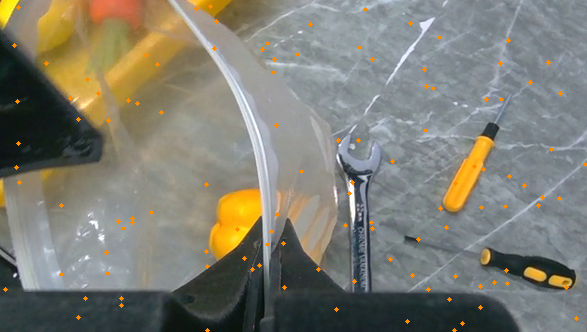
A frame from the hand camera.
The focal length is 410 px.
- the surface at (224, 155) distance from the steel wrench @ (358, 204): 5.1 inches
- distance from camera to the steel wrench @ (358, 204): 14.6 inches
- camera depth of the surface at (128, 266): 13.2 inches
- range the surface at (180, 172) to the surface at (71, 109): 8.3 inches
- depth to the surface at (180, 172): 14.2 inches
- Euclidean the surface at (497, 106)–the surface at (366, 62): 5.7 inches
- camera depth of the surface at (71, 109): 6.0 inches
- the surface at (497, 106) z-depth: 16.6 inches
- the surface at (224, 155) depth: 14.6 inches
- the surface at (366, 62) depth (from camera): 16.2 inches
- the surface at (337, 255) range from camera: 14.2 inches
